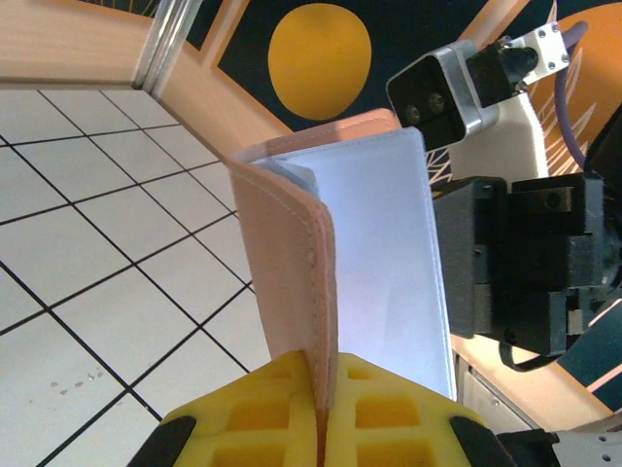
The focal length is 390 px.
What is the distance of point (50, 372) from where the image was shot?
30.0cm

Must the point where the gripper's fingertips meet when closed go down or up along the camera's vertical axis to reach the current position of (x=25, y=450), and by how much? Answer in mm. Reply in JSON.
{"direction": "down", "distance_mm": 112}

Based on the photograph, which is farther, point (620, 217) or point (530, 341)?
point (620, 217)

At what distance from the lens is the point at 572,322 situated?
144 mm

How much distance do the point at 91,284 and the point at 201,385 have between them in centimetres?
14.6

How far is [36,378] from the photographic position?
0.29 m

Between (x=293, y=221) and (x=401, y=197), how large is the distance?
0.05m

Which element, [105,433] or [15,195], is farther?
[15,195]

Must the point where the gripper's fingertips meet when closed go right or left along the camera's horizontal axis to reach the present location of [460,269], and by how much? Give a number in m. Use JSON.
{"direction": "right", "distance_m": 0.057}

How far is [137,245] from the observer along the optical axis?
441mm

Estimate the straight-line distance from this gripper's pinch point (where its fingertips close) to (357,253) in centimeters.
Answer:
4.1

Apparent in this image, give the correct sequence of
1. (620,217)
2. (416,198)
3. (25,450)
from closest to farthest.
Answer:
(416,198) → (620,217) → (25,450)

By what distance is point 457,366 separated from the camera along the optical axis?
2.174ft

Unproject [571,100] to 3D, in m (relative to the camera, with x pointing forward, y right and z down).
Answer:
(0.516, 0.357, -0.183)

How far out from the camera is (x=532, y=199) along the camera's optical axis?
0.502 ft

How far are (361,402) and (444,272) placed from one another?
9.0cm

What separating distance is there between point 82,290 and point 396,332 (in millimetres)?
343

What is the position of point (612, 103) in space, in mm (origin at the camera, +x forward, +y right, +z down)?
(501, 399, -173)

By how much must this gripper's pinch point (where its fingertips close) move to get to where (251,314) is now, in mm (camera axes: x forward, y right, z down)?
(376, -72, 62)

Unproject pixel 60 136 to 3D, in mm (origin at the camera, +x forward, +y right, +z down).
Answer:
(488, -319, -127)

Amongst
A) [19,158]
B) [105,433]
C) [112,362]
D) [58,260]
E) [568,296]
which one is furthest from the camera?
[19,158]

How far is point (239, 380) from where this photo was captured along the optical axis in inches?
3.01

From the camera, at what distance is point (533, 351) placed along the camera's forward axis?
0.14m

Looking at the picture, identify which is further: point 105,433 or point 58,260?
point 58,260

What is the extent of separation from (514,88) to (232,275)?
0.40 meters

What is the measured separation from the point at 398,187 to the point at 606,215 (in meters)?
0.13

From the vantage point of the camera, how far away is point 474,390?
0.64m
